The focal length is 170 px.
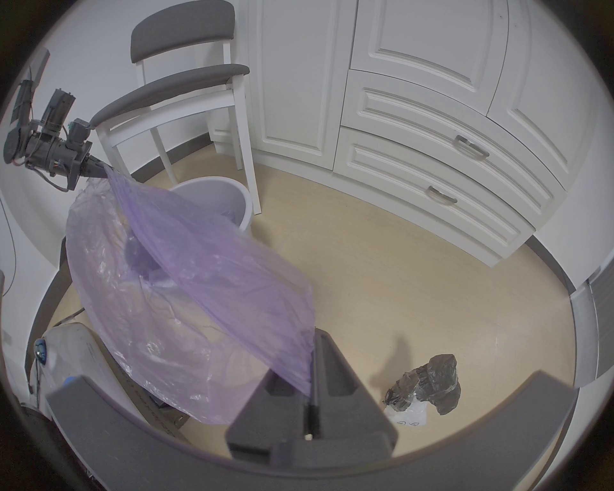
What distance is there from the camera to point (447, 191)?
424mm

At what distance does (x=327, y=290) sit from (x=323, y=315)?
0.065m

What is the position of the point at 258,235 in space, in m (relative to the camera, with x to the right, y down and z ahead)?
(-0.150, -0.033, 0.507)

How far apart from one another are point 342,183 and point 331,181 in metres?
0.048

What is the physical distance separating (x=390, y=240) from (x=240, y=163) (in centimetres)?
75.4

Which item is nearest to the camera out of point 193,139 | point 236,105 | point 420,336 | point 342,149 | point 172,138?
point 236,105

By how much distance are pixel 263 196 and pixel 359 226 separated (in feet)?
1.252

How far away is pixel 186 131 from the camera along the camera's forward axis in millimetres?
804

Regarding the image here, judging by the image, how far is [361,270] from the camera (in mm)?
450

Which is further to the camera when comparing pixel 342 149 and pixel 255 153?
pixel 255 153

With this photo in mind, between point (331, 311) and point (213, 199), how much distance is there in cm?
36.0

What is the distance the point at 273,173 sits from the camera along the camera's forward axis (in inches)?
29.06

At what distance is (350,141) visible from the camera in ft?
1.623

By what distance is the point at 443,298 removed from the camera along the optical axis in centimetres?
40.1

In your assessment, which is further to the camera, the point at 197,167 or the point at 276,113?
the point at 197,167

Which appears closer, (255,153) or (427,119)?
(427,119)

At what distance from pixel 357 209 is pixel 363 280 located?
0.983 feet

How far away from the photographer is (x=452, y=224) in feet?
1.571

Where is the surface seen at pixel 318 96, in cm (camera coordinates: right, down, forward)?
(3.9, -48.8, 42.7)

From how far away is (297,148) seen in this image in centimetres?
61.7

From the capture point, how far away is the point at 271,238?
0.501m

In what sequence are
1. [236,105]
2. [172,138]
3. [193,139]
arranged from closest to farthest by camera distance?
[236,105], [172,138], [193,139]

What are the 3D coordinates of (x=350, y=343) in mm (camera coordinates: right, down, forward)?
(97, 217, 332)
